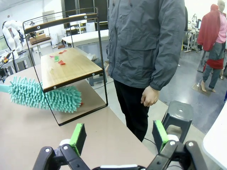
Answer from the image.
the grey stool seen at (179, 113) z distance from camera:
102.4 cm
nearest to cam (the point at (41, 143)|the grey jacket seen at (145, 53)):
the point at (41, 143)
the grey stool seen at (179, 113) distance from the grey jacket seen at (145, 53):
75.9 cm
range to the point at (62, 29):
520.9 cm
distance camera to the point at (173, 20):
38.4 cm
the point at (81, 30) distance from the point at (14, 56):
357.1 cm
